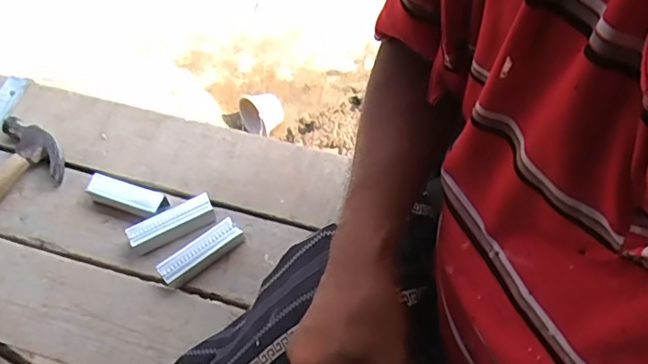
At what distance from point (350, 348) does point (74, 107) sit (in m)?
0.588

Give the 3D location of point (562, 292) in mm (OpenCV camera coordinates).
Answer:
(145, 67, 311)

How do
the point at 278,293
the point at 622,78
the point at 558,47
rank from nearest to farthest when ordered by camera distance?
the point at 622,78 → the point at 558,47 → the point at 278,293

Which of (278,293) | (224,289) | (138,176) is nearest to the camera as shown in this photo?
(278,293)

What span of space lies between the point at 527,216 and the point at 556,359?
0.089 metres

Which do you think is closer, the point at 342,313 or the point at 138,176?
the point at 342,313

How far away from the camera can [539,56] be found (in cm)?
26.8

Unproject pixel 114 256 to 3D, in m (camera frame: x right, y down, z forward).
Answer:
(-0.264, 0.094, 0.646)

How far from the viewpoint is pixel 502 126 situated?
1.011 ft

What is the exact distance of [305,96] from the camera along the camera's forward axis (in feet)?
9.234

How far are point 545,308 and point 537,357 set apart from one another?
0.103 ft

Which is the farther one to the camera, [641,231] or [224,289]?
[224,289]

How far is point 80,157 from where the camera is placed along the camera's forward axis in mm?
704

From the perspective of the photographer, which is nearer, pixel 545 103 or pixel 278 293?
pixel 545 103

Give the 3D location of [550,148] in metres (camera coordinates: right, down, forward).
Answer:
(0.121, -0.018, 0.275)

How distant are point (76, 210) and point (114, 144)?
0.338 ft

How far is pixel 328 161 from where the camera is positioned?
2.252 ft

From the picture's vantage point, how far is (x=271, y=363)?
18.44 inches

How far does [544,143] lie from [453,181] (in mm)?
109

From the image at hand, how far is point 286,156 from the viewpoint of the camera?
69.6cm

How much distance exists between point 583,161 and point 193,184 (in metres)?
0.521

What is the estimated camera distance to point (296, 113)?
2.760m

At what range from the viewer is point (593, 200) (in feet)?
0.887
